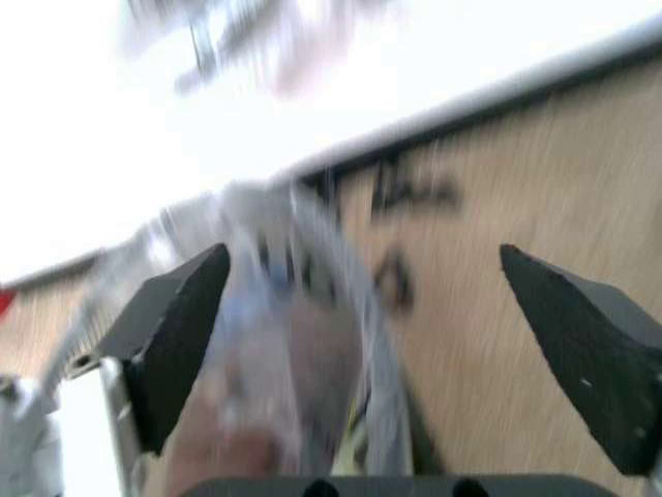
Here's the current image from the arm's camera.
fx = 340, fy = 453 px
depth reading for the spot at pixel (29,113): 16.9 inches
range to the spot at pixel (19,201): 20.9 inches
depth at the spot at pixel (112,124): 17.4 inches
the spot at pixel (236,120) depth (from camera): 15.3 inches
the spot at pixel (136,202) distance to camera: 21.1 inches
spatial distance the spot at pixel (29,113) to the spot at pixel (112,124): 4.0 inches
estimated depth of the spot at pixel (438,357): 16.6 inches
